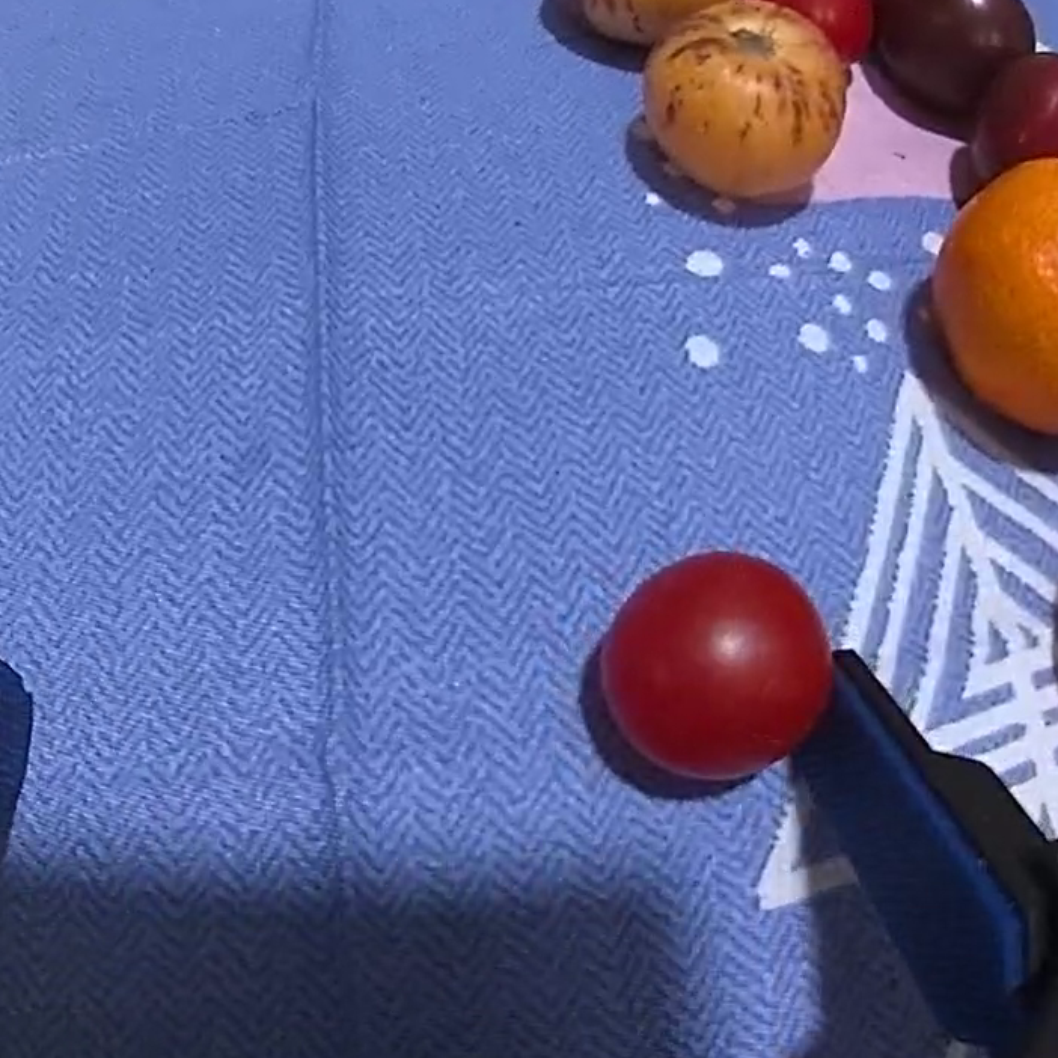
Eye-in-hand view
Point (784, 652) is 2 centimetres above the table.
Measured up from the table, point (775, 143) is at 2 centimetres.
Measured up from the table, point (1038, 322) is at 3 centimetres.
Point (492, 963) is 0 centimetres above the table.
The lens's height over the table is 11 centimetres.
